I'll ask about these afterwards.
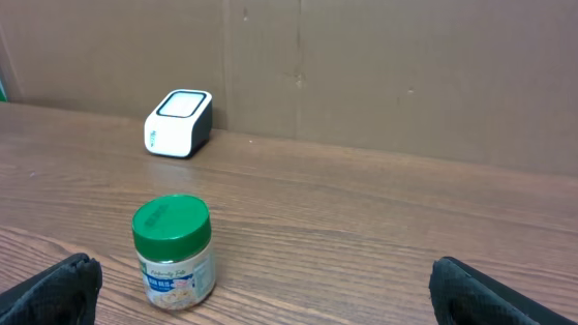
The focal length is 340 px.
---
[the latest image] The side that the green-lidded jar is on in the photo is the left.
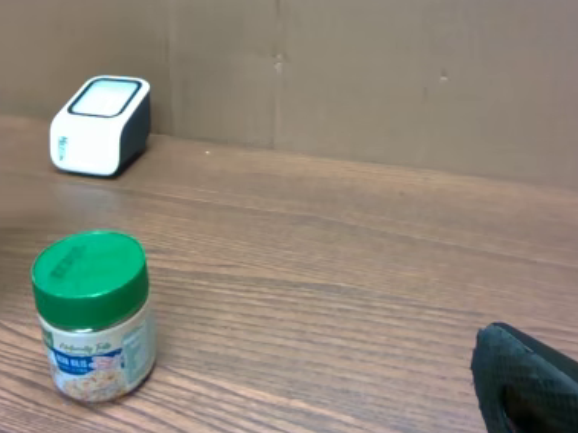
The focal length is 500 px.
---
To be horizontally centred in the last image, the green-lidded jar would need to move right.
